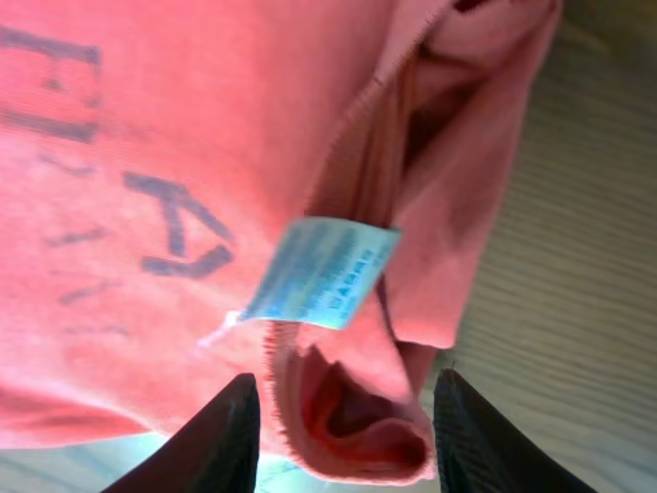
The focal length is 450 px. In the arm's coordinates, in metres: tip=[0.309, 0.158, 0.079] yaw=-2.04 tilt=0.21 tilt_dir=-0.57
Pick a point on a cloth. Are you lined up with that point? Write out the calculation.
Cloth: at (136, 129)
Spot straight below the gripper: (341, 331)
Gap right in the image ≈ -0.051 m
Gap up in the image ≈ 0.058 m
Image right, in the arm's axes = (cos(yaw), sin(yaw)) = (cos(-2.04), sin(-2.04)) = (-0.452, -0.892)
Image up, in the arm's axes = (-sin(yaw), cos(yaw)) = (0.892, -0.452)
Move = gap right × image right + gap up × image up = -0.051 × (-0.452, -0.892) + 0.058 × (0.892, -0.452) = (0.075, 0.019) m
Goal = tip + move = (0.309, 0.158) + (0.075, 0.019) = (0.384, 0.177) m
Distance to move = √(0.075² + 0.019²) = 0.077 m
Lined up (within 0.02 m)? 0.077 ≥ 0.02, so no
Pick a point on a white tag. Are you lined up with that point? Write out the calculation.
White tag: at (327, 300)
Spot straight below the gripper: (341, 331)
Gap right in the image ≈ -0.004 m
Gap up in the image ≈ 0.016 m
Image right, in the arm's axes = (cos(yaw), sin(yaw)) = (cos(-2.04), sin(-2.04)) = (-0.452, -0.892)
Image up, in the arm's axes = (-sin(yaw), cos(yaw)) = (0.892, -0.452)
Move = gap right × image right + gap up × image up = -0.004 × (-0.452, -0.892) + 0.016 × (0.892, -0.452) = (0.016, -0.004) m
Goal = tip + move = (0.309, 0.158) + (0.016, -0.004) = (0.325, 0.154) m
Distance to move = √(0.016² + (-0.004)²) = 0.016 m
Lined up (within 0.02 m)? 0.016 < 0.02, so yes
